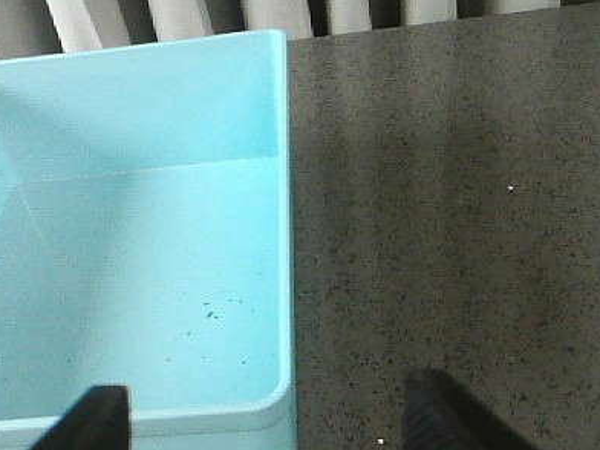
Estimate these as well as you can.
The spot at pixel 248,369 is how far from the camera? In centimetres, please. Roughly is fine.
42 centimetres
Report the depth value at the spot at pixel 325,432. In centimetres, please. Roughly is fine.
38 centimetres
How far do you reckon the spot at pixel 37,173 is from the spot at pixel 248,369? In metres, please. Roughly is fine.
0.28 metres
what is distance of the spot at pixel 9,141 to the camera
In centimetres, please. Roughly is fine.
57 centimetres
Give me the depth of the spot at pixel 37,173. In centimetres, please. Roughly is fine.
59 centimetres
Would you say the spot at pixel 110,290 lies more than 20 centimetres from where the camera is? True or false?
true
